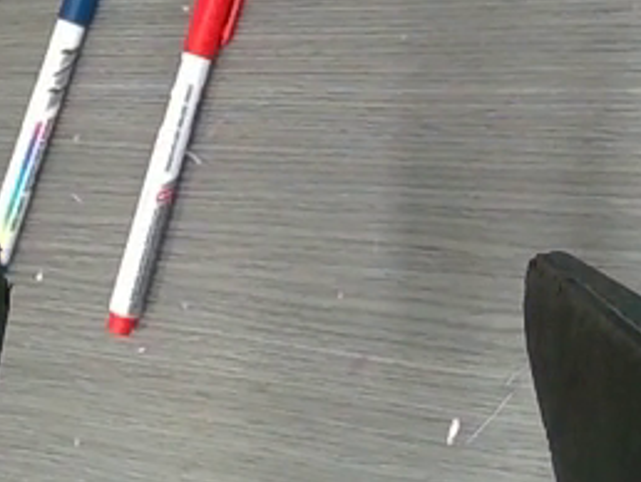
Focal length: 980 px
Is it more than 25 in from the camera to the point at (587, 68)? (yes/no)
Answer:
no
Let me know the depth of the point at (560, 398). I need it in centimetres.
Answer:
13.4 cm
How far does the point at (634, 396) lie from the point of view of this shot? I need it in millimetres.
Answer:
108 mm
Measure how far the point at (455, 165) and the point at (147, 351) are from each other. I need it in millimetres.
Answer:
126 mm
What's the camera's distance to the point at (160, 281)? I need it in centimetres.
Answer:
34.0 cm
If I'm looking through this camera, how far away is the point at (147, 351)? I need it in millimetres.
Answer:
343 mm
